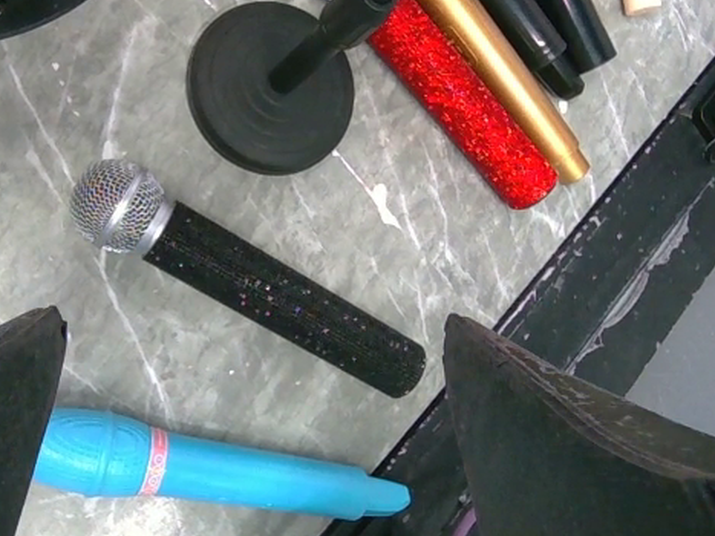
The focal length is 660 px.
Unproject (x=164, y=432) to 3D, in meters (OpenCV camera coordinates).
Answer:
(-0.108, 0.092, 0.360)

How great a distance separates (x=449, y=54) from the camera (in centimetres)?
43.9

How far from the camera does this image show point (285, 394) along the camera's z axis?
0.420m

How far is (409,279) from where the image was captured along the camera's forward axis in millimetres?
461

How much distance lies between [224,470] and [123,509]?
2.66 inches

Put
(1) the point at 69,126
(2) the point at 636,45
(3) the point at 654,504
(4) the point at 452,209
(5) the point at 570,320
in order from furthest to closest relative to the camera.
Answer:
(2) the point at 636,45
(5) the point at 570,320
(4) the point at 452,209
(1) the point at 69,126
(3) the point at 654,504

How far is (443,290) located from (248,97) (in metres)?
0.189

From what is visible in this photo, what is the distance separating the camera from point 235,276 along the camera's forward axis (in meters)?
0.370

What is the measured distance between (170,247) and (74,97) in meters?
0.110

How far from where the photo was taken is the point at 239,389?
40.6 centimetres

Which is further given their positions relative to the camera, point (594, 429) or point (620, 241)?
point (620, 241)

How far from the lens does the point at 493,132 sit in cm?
45.5

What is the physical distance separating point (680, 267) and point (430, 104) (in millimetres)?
266

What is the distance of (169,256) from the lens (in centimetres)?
35.4

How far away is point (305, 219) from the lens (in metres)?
0.429

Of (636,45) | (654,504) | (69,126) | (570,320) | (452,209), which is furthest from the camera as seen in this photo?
(636,45)

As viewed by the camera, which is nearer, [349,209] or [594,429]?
[594,429]

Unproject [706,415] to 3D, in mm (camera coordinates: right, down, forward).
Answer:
(282, 120, 576)

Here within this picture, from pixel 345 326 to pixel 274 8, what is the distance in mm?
206

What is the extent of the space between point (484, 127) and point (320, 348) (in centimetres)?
18.5

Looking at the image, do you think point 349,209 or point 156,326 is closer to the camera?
point 156,326

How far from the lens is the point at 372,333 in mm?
415

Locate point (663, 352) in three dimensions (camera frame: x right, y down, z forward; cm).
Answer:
(24.1, 6.7, 55.7)
